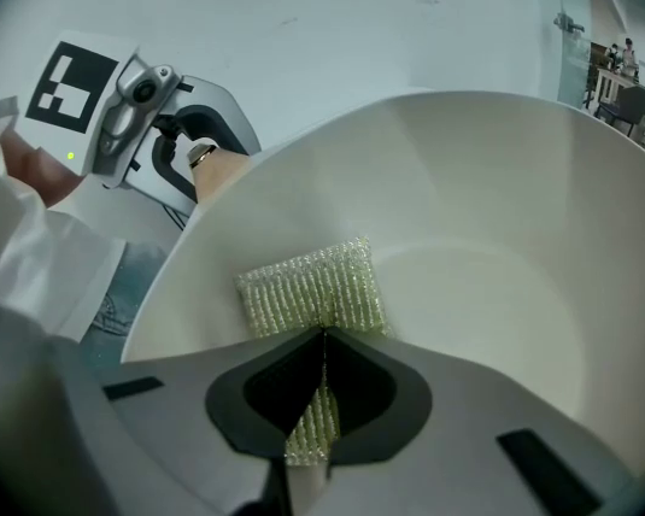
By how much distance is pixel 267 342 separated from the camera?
0.088 m

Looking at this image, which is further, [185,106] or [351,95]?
[351,95]

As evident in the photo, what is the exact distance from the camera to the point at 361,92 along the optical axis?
1.118 feet

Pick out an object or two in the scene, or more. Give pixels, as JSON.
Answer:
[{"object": "scrubber", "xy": [312, 288]}, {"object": "pan", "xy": [512, 251]}]

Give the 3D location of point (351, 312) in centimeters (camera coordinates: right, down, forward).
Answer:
(1.9, 3.7, 12.1)

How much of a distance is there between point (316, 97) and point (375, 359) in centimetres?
49.7

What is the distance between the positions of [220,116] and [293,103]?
33.1cm

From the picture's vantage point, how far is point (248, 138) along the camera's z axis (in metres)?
0.131

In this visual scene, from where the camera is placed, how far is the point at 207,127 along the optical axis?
12.2 cm

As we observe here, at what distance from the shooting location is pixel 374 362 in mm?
70

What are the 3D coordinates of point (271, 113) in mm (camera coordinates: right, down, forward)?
(-122, -332, 340)

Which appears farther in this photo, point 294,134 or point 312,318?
point 294,134

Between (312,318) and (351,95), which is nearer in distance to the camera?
(312,318)

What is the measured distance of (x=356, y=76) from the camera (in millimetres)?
309

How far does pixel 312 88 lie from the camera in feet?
1.037

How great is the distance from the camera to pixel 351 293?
0.398ft

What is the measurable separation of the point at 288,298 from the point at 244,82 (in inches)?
17.78

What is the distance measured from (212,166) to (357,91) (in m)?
0.440
